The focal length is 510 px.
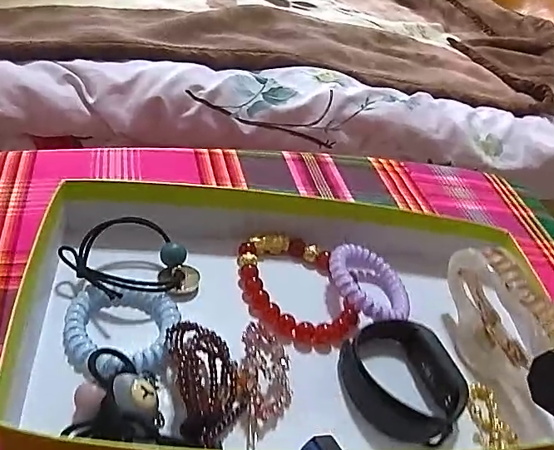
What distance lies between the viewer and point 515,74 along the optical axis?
1.07 metres

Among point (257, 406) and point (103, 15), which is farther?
point (103, 15)

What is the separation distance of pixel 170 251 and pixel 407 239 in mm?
144

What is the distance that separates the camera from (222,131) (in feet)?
1.99

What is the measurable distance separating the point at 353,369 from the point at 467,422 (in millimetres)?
69

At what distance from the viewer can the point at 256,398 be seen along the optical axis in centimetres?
20.8

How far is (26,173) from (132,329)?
0.15 meters

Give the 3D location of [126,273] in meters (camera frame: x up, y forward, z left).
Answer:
(-0.024, 0.248, 0.075)

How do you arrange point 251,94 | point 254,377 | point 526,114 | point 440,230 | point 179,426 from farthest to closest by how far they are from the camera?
1. point 526,114
2. point 251,94
3. point 440,230
4. point 254,377
5. point 179,426

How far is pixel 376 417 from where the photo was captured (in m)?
0.21

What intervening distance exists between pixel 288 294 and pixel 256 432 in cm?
8.5

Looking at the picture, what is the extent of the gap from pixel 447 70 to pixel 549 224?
24.15 inches

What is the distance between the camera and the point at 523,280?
25.0 centimetres

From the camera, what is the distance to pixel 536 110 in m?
0.91

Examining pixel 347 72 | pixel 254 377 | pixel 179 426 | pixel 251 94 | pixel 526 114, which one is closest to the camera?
pixel 179 426

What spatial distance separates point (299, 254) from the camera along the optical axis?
0.29 meters

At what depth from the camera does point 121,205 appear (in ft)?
0.86

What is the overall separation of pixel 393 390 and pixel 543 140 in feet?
2.46

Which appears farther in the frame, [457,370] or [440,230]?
[440,230]

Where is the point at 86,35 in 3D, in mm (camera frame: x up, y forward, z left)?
(267, 632, 242)

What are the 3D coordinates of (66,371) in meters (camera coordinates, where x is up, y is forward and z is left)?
(-0.061, 0.196, 0.088)

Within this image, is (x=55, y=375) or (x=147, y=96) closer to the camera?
(x=55, y=375)

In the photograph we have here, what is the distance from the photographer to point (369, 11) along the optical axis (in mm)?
1304
